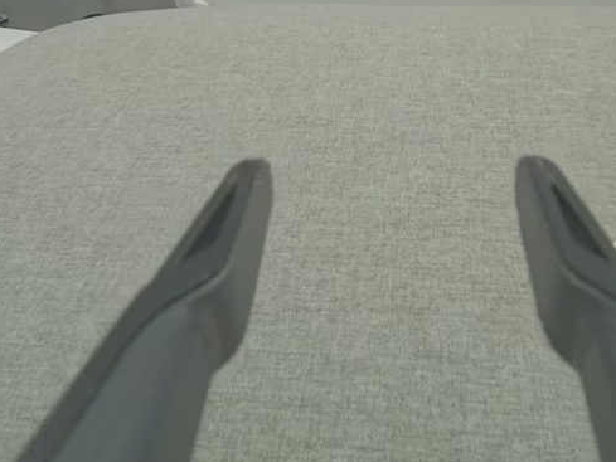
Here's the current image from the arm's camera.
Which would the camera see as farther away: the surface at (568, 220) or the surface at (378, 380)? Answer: The surface at (378, 380).
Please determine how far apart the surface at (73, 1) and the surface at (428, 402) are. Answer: ~1377 mm.
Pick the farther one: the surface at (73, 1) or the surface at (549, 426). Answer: The surface at (73, 1).
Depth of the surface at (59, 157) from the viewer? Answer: ~302 mm.
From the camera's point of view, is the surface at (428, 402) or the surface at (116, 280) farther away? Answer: The surface at (116, 280).
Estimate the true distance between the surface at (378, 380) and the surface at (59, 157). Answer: ~193 mm.
